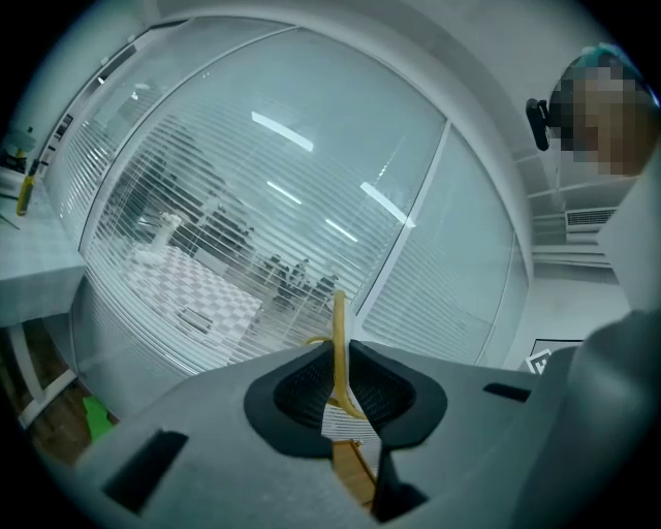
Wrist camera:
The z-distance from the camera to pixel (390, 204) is 51 cm.
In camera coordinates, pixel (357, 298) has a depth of 49 cm.
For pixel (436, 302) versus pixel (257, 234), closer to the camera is pixel (257, 234).
